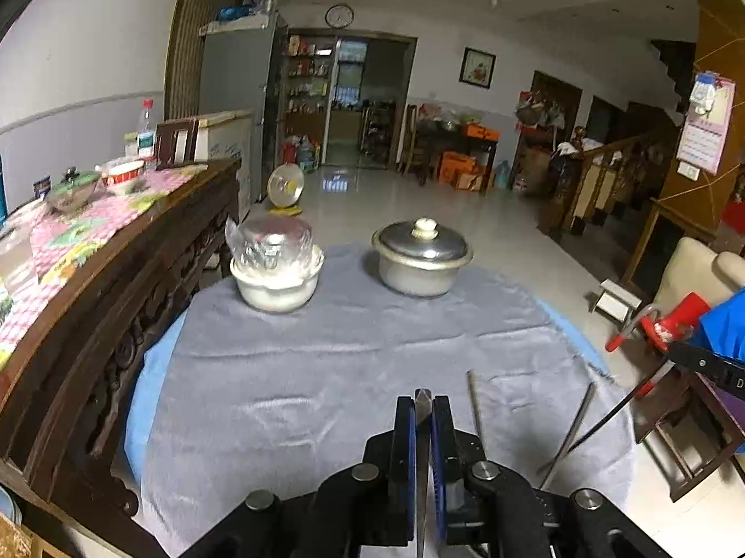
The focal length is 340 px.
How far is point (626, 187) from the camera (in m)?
2.94
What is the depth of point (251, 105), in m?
2.11
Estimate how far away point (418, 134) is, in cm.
401.2
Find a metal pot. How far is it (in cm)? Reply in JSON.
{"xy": [422, 254], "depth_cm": 65.5}
